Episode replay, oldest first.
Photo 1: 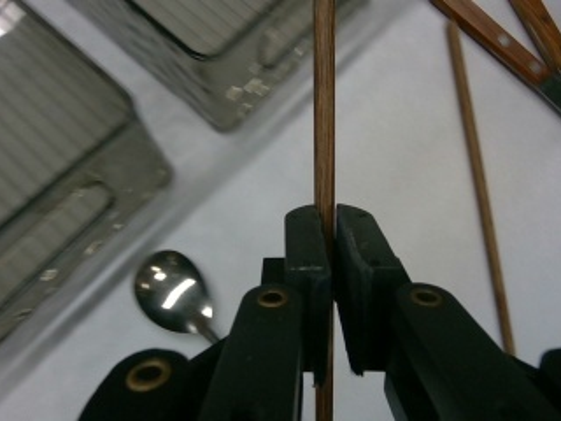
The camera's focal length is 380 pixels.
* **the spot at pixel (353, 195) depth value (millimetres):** 231
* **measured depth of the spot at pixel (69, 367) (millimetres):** 203
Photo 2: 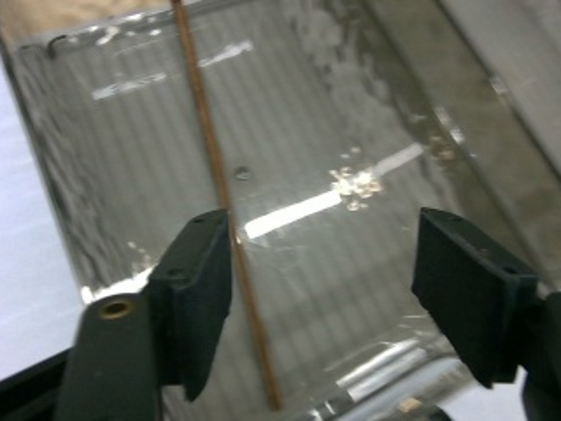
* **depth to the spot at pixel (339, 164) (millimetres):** 230
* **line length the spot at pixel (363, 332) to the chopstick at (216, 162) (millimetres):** 126
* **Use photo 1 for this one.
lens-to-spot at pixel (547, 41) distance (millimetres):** 248
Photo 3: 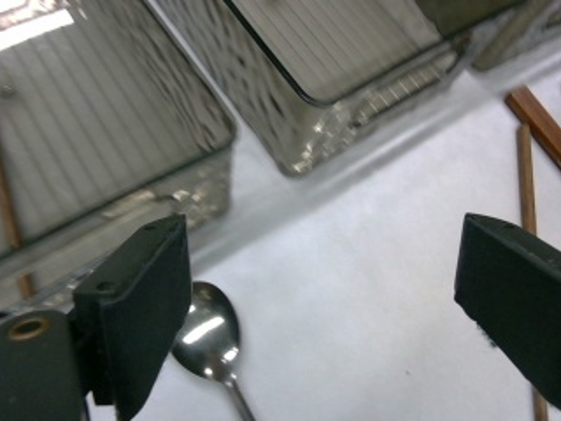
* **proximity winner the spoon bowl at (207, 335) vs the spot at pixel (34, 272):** spot at pixel (34, 272)
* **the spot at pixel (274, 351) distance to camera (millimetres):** 196
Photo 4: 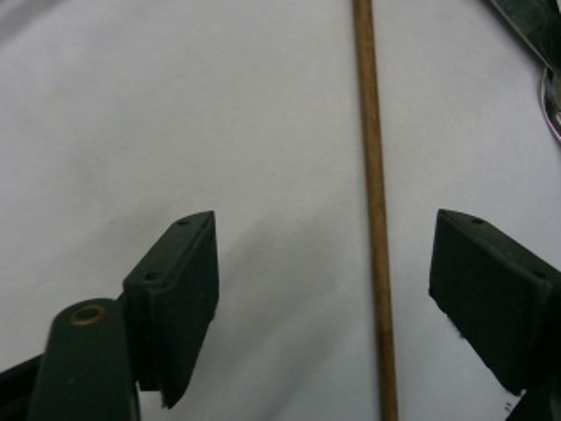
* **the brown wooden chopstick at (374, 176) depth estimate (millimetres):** 138
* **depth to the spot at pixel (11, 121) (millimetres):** 130
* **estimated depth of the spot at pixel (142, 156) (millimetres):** 132
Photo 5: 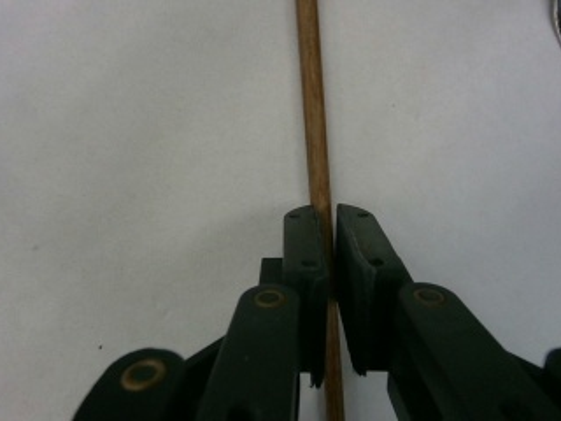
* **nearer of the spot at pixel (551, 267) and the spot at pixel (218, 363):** spot at pixel (218, 363)
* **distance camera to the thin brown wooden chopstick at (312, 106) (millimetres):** 113
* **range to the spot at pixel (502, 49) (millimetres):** 115
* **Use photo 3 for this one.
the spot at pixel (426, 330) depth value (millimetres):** 209
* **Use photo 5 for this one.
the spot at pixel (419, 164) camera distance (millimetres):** 113
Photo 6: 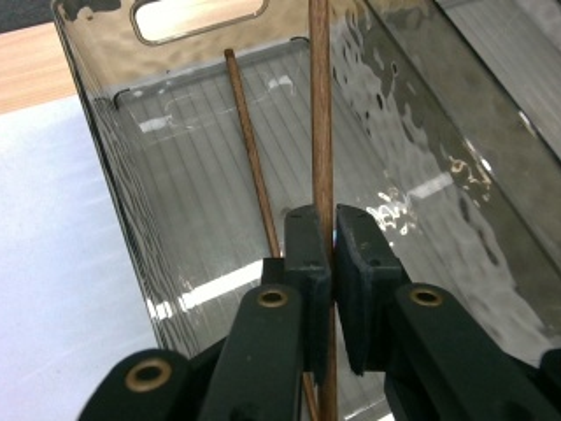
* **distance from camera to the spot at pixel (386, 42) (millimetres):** 197
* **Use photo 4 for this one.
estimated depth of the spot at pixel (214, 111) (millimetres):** 137
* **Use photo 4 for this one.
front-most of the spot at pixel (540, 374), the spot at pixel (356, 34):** spot at pixel (540, 374)
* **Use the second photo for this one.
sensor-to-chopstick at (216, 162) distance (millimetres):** 223
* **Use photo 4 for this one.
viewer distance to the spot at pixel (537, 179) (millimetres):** 146
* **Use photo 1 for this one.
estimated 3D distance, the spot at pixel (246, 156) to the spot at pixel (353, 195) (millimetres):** 70
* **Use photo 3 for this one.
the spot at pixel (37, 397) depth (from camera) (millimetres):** 50
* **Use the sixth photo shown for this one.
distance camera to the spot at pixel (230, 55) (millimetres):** 272
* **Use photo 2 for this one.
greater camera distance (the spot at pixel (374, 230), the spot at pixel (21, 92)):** spot at pixel (374, 230)
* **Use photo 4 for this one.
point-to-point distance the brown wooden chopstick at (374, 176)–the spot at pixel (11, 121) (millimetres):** 126
